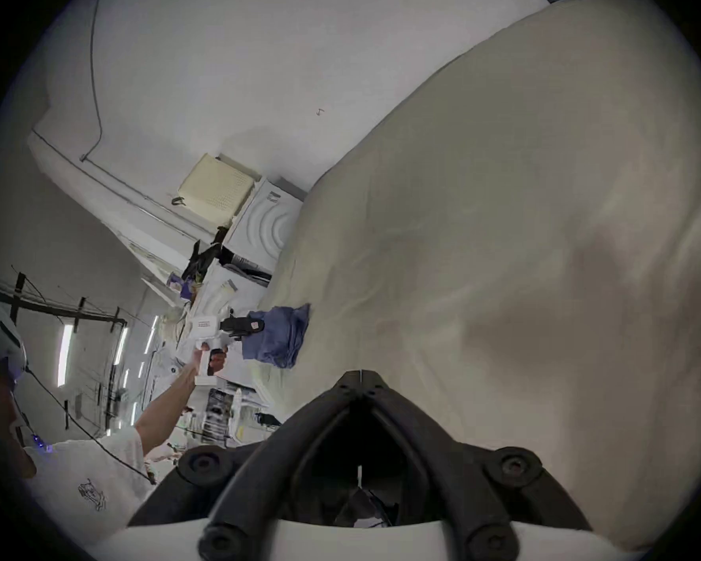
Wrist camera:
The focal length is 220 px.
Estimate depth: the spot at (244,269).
124.9cm.

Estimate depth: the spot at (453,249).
21.8cm.

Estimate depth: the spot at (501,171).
19.3cm.

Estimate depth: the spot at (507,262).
16.0cm.

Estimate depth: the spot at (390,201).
38.2cm.

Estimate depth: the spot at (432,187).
29.3cm.

